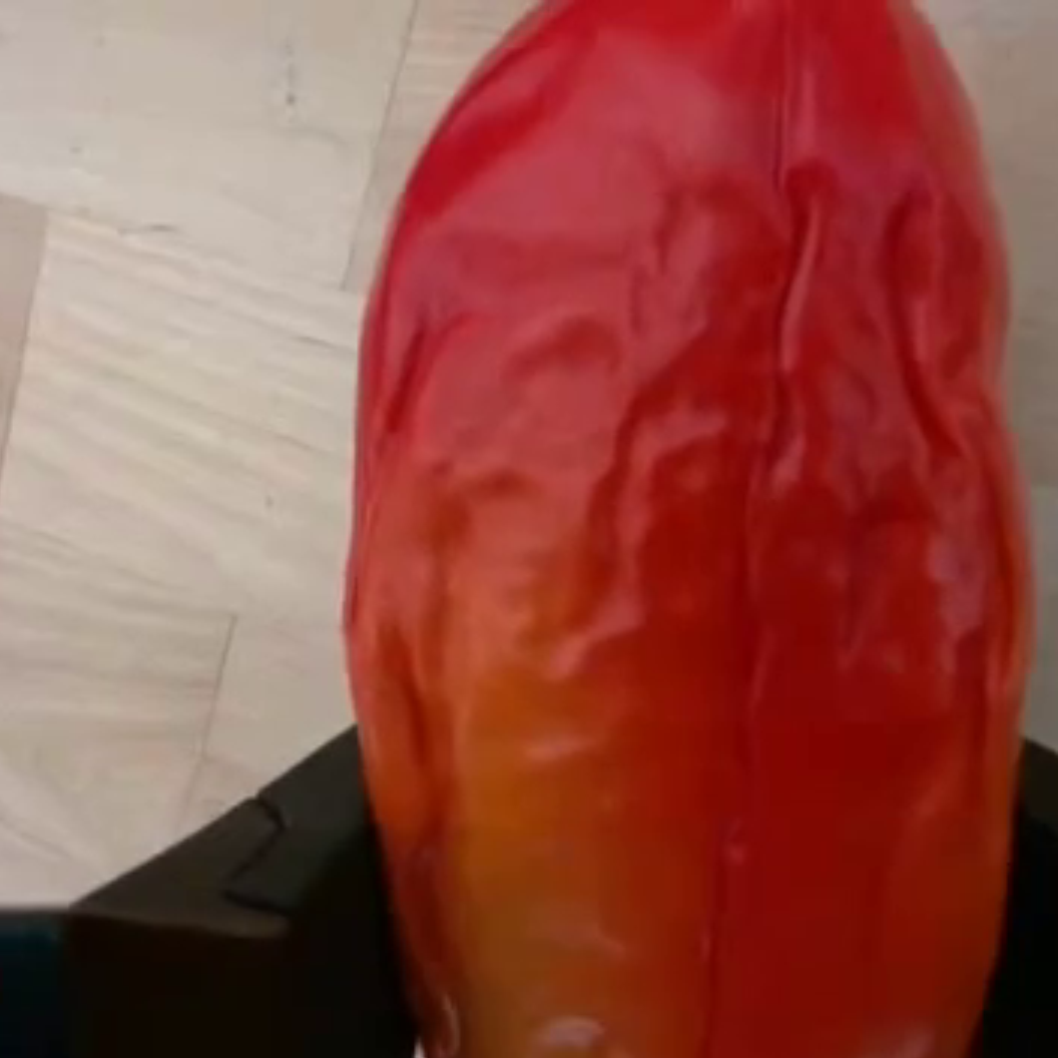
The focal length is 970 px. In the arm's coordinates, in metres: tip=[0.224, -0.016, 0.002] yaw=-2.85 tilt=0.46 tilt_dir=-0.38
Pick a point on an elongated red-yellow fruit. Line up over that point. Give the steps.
Elongated red-yellow fruit: at (686, 617)
Going straight down, the gripper lands at: (649, 709)
Error right in the picture: about 0.015 m
Error up in the picture: about 0.018 m
Picture right, in the arm's axes = (cos(yaw), sin(yaw)) = (cos(-2.85), sin(-2.85)) = (-0.958, -0.287)
Picture up, in the arm's axes = (-sin(yaw), cos(yaw)) = (0.287, -0.958)
Move = error right * picture right + error up * picture up = 0.015 * (-0.958, -0.287) + 0.018 * (0.287, -0.958) = (-0.009, -0.022) m
Goal = tip + move = (0.224, -0.016) + (-0.009, -0.022) = (0.215, -0.038) m
Length of the move = sqrt((-0.009)^2 + (-0.022)^2) = 0.024 m
Lined up before the move (within 0.02 m)? 0.024 >= 0.02, so no
